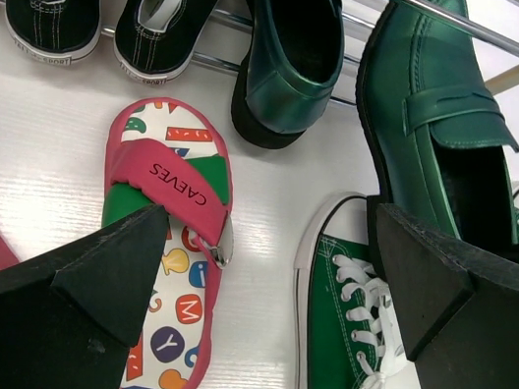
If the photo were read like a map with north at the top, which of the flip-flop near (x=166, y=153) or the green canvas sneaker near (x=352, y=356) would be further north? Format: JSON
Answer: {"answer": "the flip-flop"}
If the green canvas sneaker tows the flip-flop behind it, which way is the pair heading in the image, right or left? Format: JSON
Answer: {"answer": "right"}
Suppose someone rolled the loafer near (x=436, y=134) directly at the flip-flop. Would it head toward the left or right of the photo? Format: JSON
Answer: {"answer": "left"}
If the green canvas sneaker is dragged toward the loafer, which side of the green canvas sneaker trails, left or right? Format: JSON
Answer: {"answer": "left"}
